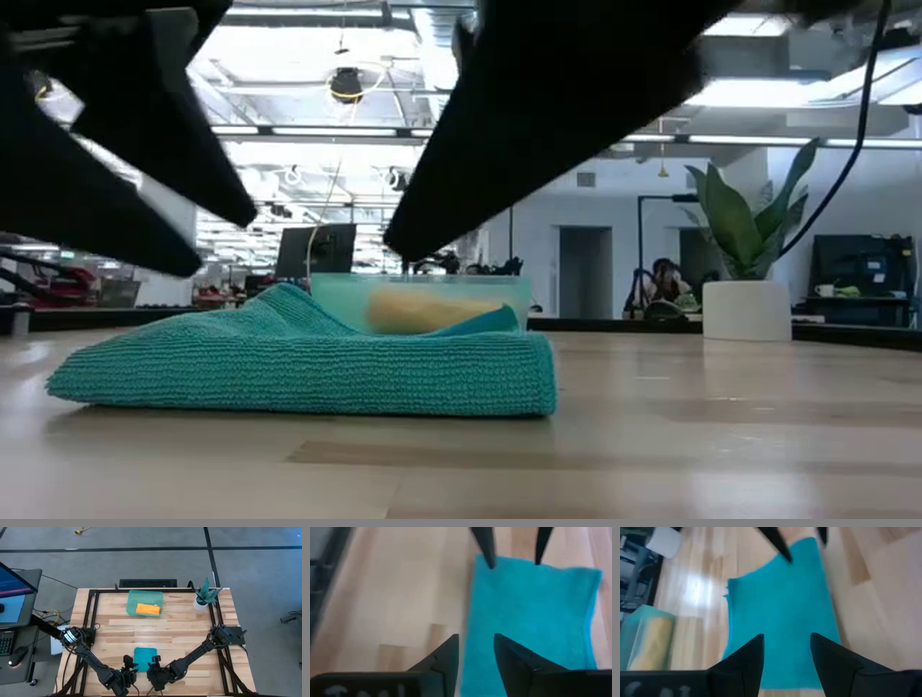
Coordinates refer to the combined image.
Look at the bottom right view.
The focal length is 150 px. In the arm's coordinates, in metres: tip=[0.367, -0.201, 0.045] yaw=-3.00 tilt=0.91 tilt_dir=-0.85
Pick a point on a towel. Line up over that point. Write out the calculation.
Towel: at (781, 616)
Spot straight below the gripper: (813, 649)
Error right in the picture ≈ -0.037 m
Error up in the picture ≈ 0.041 m
Picture right, in the arm's axes = (cos(yaw), sin(yaw)) = (cos(-3.00), sin(-3.00)) = (-0.990, -0.141)
Picture up, in the arm's axes = (-sin(yaw), cos(yaw)) = (0.141, -0.990)
Move = error right × picture right + error up × picture up = -0.037 × (-0.990, -0.141) + 0.041 × (0.141, -0.990) = (0.042, -0.035) m
Goal = tip + move = (0.367, -0.201) + (0.042, -0.035) = (0.409, -0.236) m
Length of the move = √(0.042² + (-0.035)²) = 0.055 m
Already lined up (within 0.02 m)? 0.055 ≥ 0.02, so no
